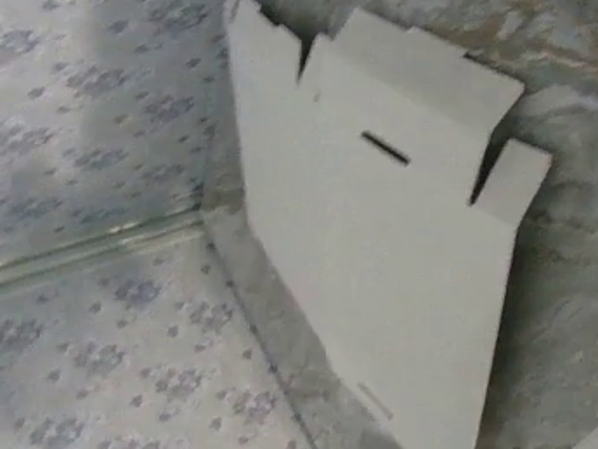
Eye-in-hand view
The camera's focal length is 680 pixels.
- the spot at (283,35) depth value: 43.9 cm
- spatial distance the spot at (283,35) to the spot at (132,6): 15.4 cm
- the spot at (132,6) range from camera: 53.5 cm
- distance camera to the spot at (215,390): 76.0 cm
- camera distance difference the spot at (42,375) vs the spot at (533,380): 38.2 cm
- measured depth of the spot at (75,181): 70.0 cm
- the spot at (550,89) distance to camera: 28.2 cm
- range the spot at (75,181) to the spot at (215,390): 26.5 cm
